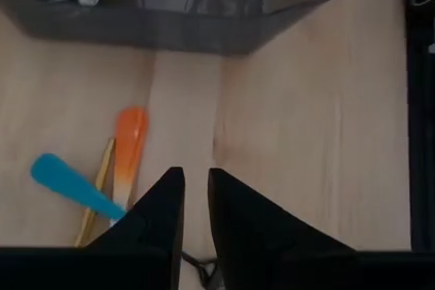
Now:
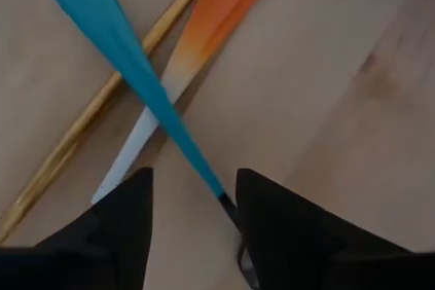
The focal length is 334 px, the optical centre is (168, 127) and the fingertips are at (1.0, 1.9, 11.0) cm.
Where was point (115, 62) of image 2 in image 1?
[85, 203]
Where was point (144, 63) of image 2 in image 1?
[101, 196]
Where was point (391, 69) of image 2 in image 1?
[226, 141]
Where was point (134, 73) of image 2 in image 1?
[98, 204]
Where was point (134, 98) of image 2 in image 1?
[102, 217]
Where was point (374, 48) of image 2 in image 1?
[214, 136]
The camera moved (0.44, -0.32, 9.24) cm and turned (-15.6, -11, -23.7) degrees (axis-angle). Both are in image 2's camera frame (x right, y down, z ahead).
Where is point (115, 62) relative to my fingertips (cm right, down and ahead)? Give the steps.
Match in image 1: (85, 203)
Lens distortion: small
Corrected for the turn = (85, 203) rotated by (15.6, 11, 23.7) degrees = (146, 87)
Disparity in x = 146 - 115 = 31 px
Pixels from centre = 146 - 168 = -22 px
Depth = (focal length * move right - pixels from centre * move ahead) / disparity = (334 * 0.44 - (-22) * 9.24) / 31 = (146.96 - (-203.28)) / 31 = 350.24 / 31 = 11.3 cm
Right of the camera = (x - centre x) * depth / focal length = (115 - 168) * 11.3 / 334 = -1.8 cm
Down from the camera = (y - centre y) * depth / focal length = (62 - 127) * 11.3 / 334 = -2.2 cm
Offset = (right, down, depth) - fingertips = (-1.8, -2.2, 11.3) - (1.0, 1.9, 11.0) = (-2.8, -4.1, 0.3) cm
Between the fingers? no
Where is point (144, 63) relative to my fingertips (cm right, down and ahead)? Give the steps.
Match in image 1: (101, 196)
Lens distortion: small
Corrected for the turn = (101, 196) rotated by (15.6, 11, 23.7) degrees = (162, 87)
Disparity in y = 87 - 63 = 24 px
Pixels from centre = 87 - 127 = -40 px
Depth = (focal length * move down - pixels from centre * move ahead) / disparity = (334 * (-0.32) - (-40) * 9.24) / 24 = (-106.88 - (-369.6)) / 24 = 262.72 / 24 = 10.9 cm
Right of the camera = (x - centre x) * depth / focal length = (144 - 168) * 10.9 / 334 = -0.8 cm
Down from the camera = (y - centre y) * depth / focal length = (63 - 127) * 10.9 / 334 = -2.1 cm
Offset = (right, down, depth) - fingertips = (-0.8, -2.1, 10.9) - (1.0, 1.9, 11.0) = (-1.8, -4.0, -0.1) cm
Between the fingers? no
